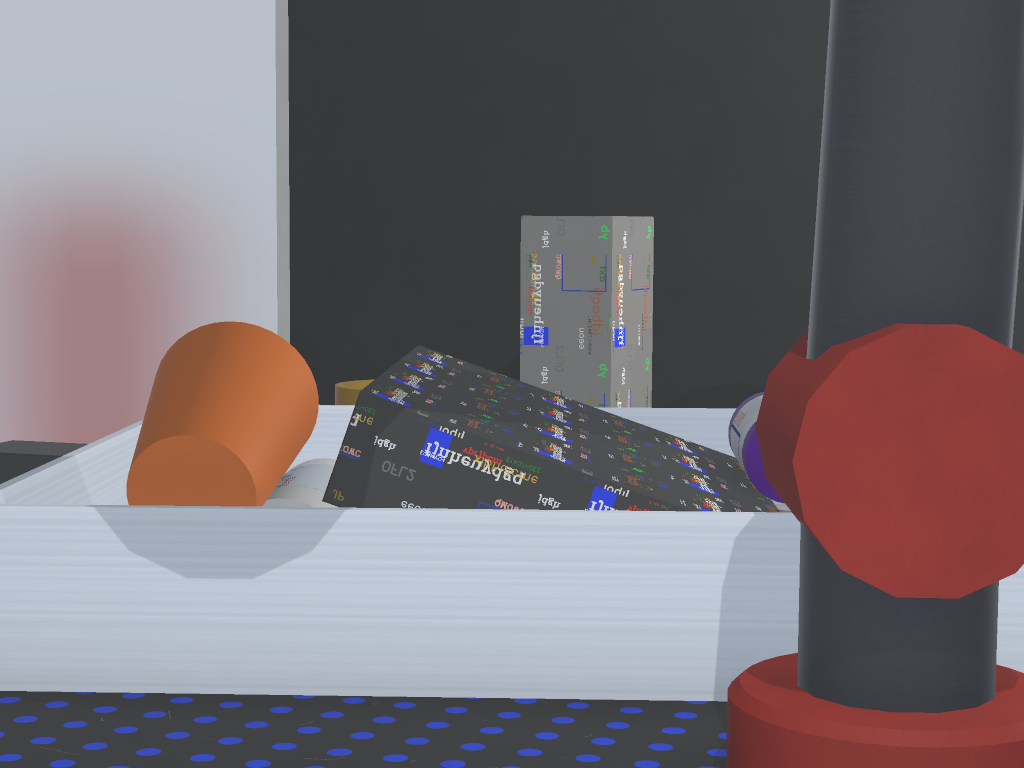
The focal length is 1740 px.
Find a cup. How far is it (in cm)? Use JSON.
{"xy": [223, 419], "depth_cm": 74.0}
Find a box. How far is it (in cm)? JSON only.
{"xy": [588, 308], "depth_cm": 119.2}
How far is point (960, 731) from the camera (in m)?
0.530
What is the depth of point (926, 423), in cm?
52.6
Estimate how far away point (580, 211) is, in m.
1.408
